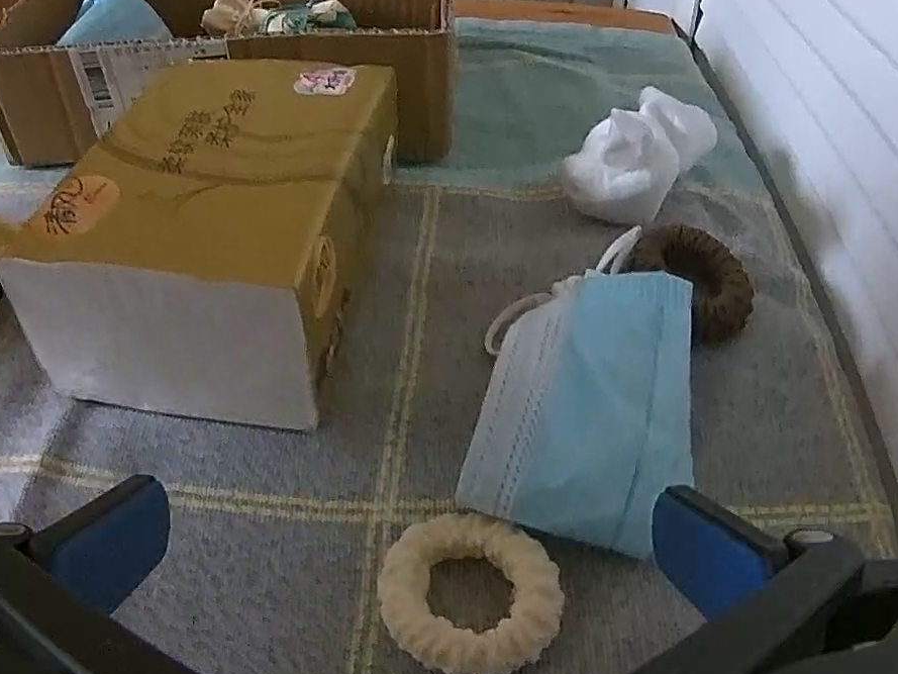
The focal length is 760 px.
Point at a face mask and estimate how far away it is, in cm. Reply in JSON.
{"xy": [582, 434], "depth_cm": 18.2}
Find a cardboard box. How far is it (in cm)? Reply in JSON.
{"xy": [48, 96], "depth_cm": 30.9}
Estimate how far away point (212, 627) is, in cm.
17.7
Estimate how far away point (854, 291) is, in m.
0.254
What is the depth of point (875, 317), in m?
0.237
